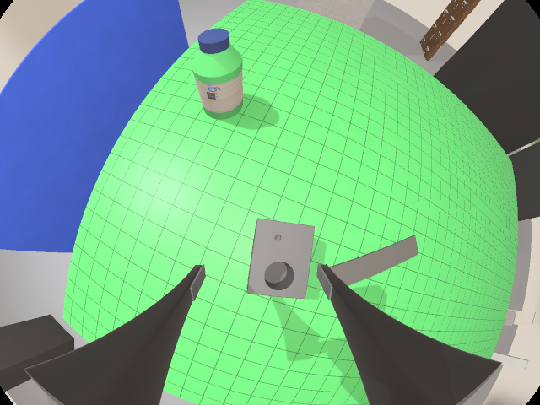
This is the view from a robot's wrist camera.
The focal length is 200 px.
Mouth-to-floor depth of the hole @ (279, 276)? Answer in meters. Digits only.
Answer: 0.033
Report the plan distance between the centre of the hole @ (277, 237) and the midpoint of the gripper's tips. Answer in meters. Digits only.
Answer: 0.028
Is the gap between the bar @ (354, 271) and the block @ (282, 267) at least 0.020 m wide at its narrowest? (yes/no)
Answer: yes
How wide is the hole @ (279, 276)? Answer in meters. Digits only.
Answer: 0.025
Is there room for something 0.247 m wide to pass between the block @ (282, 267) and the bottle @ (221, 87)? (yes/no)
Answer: no
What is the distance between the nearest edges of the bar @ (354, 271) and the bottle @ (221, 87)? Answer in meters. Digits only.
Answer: 0.220
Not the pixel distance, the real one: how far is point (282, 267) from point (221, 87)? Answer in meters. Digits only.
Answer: 0.194
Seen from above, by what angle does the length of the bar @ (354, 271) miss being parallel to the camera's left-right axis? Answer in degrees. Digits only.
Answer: 12
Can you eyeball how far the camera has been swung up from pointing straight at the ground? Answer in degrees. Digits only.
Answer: 13
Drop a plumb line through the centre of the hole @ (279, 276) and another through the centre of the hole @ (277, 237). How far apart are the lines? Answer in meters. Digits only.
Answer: 0.032
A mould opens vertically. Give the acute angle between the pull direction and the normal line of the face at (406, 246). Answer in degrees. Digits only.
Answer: 0
